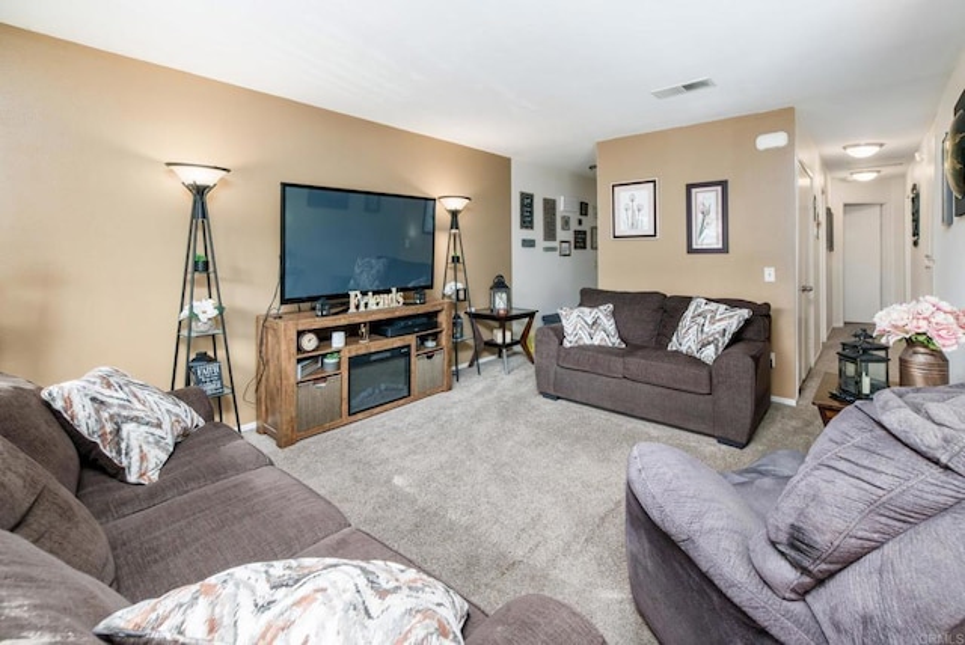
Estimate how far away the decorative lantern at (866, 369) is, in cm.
224.6
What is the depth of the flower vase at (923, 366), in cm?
194.8
